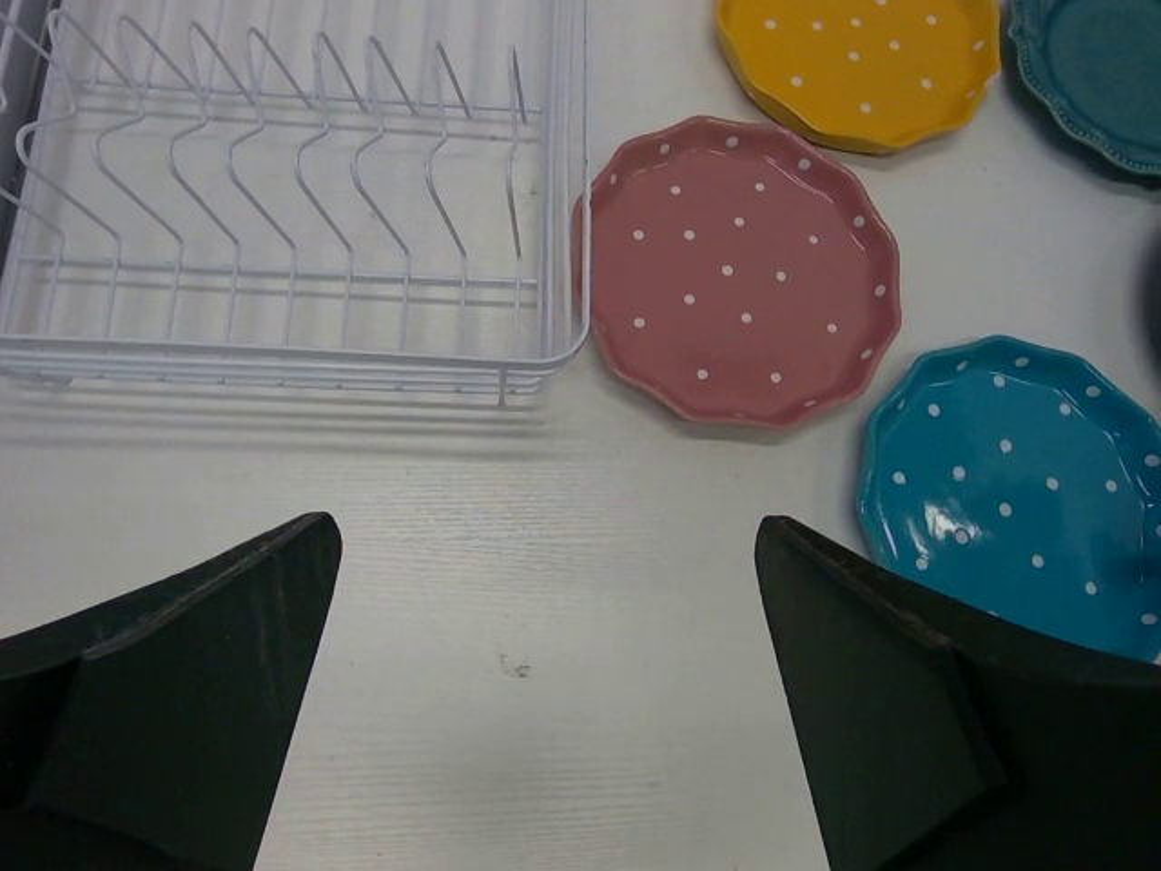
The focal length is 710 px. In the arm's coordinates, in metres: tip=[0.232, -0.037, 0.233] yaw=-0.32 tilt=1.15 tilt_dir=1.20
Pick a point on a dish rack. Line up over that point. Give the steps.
Dish rack: pixel (263, 191)
Spot straight below the gripper: (514, 592)
Error right in the picture: about -0.151 m
Error up in the picture: about 0.224 m
Picture right, in the arm's axes = (cos(yaw), sin(yaw)) = (cos(-0.32), sin(-0.32)) = (0.949, -0.315)
Picture up, in the arm's axes = (-sin(yaw), cos(yaw)) = (0.315, 0.949)
Move = error right * picture right + error up * picture up = -0.151 * (0.949, -0.315) + 0.224 * (0.315, 0.949) = (-0.073, 0.260) m
Target = tip + move = (0.232, -0.037) + (-0.073, 0.260) = (0.159, 0.223) m
Length of the move = sqrt((-0.073)^2 + 0.260^2) = 0.270 m
Lined up before the move (within 0.02 m)? 0.270 >= 0.02, so no
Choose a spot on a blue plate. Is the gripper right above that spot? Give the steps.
Blue plate: pixel (1013, 467)
Spot straight below the gripper: (514, 592)
Error right in the picture: about 0.284 m
Error up in the picture: about 0.073 m
Picture right, in the arm's axes = (cos(yaw), sin(yaw)) = (cos(-0.32), sin(-0.32)) = (0.949, -0.315)
Picture up, in the arm's axes = (-sin(yaw), cos(yaw)) = (0.315, 0.949)
Move = error right * picture right + error up * picture up = 0.284 * (0.949, -0.315) + 0.073 * (0.315, 0.949) = (0.293, -0.020) m
Target = tip + move = (0.232, -0.037) + (0.293, -0.020) = (0.525, -0.057) m
Length of the move = sqrt(0.293^2 + (-0.020)^2) = 0.294 m
Lined up (within 0.02 m)? 0.294 >= 0.02, so no
